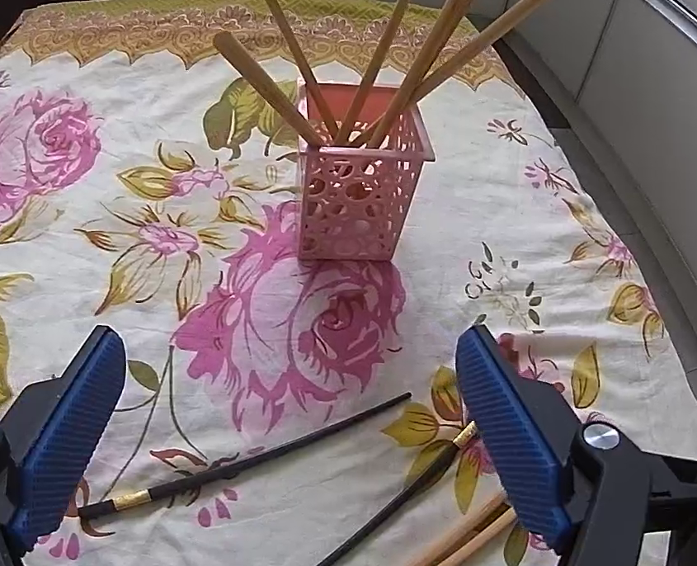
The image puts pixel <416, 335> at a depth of 32.9cm.
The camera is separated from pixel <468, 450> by 28.3cm.
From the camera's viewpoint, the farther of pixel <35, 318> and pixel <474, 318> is pixel <474, 318>.
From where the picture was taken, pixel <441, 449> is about 28.4cm away.
